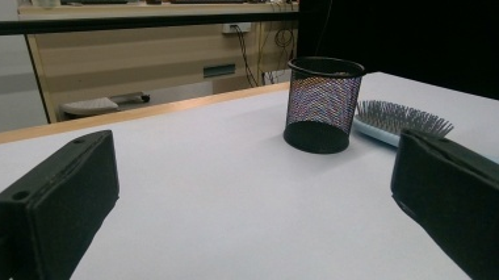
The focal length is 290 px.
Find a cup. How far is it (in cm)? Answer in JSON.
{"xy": [326, 78], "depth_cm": 30.0}
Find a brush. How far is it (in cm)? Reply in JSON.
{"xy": [382, 117], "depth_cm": 38.1}
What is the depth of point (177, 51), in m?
1.51
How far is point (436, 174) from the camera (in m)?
0.07
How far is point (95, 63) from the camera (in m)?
1.34
